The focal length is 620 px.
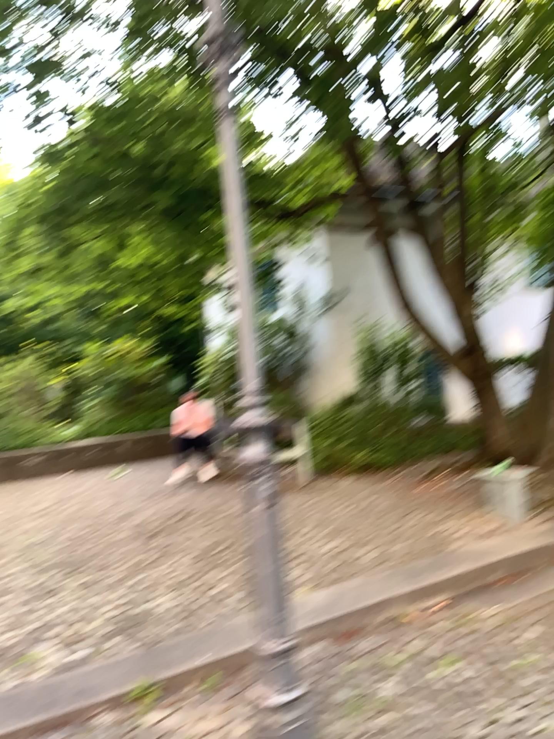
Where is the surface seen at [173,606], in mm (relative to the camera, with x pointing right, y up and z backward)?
(-593, -1414, -3572)

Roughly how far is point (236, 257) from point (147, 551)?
3.21 metres

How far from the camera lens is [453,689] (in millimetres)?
2674

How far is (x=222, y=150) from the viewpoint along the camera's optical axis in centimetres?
214

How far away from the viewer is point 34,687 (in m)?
2.69

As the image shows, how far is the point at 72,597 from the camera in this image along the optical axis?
3.82 m

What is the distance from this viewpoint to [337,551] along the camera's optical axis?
450 cm

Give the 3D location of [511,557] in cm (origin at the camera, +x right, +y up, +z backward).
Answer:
(169, -141, -444)

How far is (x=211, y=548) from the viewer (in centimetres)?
466

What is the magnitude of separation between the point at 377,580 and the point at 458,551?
0.84 m

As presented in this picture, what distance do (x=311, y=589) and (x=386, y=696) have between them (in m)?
1.19

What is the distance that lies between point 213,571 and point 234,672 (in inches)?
50.5

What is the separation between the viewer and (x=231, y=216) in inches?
83.5

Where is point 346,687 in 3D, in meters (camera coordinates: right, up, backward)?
(0.31, -1.43, -2.72)

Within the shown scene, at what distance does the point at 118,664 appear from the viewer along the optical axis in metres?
2.90

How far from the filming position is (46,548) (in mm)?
4977
